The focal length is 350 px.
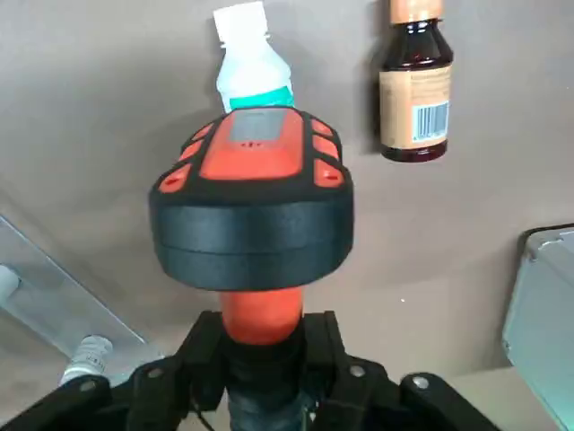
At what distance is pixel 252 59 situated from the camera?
0.194 metres

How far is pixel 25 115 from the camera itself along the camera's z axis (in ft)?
0.763

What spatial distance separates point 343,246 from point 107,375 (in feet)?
1.219

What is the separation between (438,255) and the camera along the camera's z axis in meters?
0.322

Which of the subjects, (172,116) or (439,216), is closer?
(172,116)

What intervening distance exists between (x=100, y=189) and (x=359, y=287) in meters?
0.240

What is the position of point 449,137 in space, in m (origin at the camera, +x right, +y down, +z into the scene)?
(0.123, -0.062, 0.265)

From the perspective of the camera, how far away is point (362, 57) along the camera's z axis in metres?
0.231

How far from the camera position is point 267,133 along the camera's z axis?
0.120m

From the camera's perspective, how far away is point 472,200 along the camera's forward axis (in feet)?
0.969

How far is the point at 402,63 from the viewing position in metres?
0.204

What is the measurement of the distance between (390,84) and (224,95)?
101 mm

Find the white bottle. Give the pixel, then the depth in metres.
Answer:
[256,67], 0.194 metres

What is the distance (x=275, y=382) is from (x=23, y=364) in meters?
0.367

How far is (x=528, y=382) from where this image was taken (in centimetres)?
34.6

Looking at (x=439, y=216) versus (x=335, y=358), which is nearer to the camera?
(x=335, y=358)

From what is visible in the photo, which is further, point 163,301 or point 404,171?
point 163,301

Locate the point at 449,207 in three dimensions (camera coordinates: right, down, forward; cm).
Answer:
(13.8, -1.0, 29.7)
